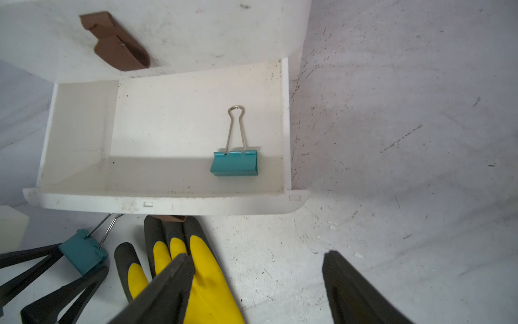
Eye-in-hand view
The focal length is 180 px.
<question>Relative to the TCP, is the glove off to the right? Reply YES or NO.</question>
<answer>NO</answer>
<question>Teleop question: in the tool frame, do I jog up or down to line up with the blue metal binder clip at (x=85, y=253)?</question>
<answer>down</answer>
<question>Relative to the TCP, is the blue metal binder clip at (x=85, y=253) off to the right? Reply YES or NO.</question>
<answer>NO</answer>
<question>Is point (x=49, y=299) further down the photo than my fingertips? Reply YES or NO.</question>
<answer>YES</answer>
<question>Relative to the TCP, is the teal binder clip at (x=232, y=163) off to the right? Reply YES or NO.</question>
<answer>NO</answer>
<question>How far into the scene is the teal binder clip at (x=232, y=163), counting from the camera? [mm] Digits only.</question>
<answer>208</answer>
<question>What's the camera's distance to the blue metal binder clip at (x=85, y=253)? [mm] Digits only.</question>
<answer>229</answer>
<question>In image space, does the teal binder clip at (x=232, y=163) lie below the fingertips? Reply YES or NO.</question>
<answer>NO</answer>
